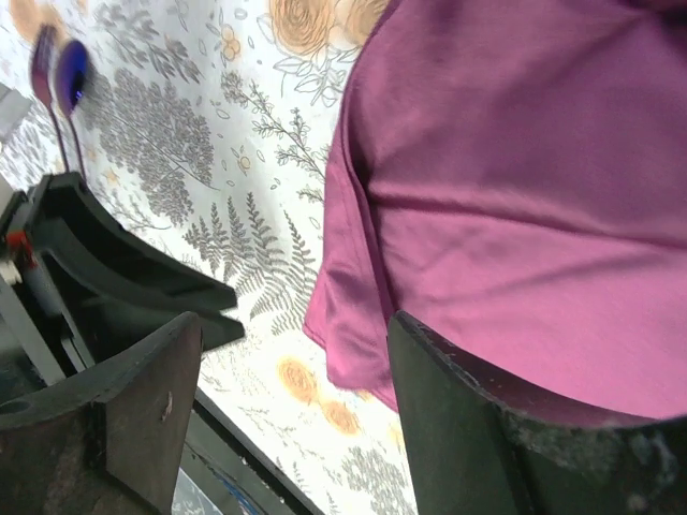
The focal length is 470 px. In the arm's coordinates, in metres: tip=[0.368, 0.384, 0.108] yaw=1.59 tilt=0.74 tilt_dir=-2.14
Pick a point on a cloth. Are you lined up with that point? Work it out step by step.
Cloth: at (537, 214)
Where the gripper would land if it went straight down: (429, 218)
Gap right in the picture ≈ 0.046 m
Gap up in the picture ≈ 0.013 m
Picture right, in the arm's axes = (cos(yaw), sin(yaw)) = (cos(1.59), sin(1.59)) = (-0.019, 1.000)
Picture up, in the arm's axes = (-sin(yaw), cos(yaw)) = (-1.000, -0.019)
Move = gap right · picture right + gap up · picture up = 0.046 · (-0.019, 1.000) + 0.013 · (-1.000, -0.019) = (-0.014, 0.046) m
Target = tip + move = (0.368, 0.384) + (-0.014, 0.046) = (0.354, 0.430) m
Distance to move = √((-0.014)² + 0.046²) = 0.048 m
Lined up (within 0.02 m)? 0.048 ≥ 0.02, so no
